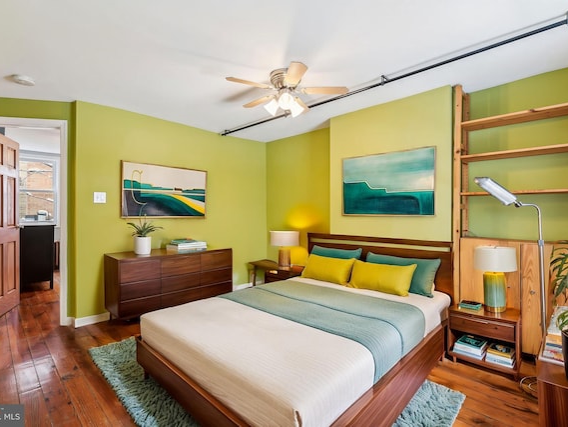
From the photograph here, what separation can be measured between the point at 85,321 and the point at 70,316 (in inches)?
7.2

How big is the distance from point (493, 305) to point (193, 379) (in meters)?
2.48

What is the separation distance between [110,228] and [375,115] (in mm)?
3414

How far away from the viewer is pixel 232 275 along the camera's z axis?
4270 millimetres

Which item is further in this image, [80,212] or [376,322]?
[80,212]

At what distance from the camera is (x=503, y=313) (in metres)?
2.56

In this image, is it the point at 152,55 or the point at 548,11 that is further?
the point at 152,55

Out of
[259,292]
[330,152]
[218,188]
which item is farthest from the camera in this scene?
[218,188]

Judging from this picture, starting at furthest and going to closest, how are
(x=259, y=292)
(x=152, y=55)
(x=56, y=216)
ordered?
(x=56, y=216), (x=259, y=292), (x=152, y=55)

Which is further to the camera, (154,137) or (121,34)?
(154,137)

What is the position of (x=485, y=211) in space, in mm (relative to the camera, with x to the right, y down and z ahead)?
(1950, -20, 2923)

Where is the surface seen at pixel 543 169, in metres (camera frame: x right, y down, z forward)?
(2.27, -0.38, 2.65)

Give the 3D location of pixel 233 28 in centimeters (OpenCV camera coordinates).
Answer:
(-35, -126, 199)

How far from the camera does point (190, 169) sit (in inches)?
166

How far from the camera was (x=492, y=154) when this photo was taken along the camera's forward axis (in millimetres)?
2645

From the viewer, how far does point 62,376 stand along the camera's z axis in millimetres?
2259

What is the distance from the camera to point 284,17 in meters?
1.89

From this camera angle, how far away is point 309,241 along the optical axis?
13.4ft

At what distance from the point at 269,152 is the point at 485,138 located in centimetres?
316

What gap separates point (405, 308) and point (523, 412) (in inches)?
35.7

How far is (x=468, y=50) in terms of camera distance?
7.56ft

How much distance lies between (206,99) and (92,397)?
9.39 feet

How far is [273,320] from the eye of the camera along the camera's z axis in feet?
6.86
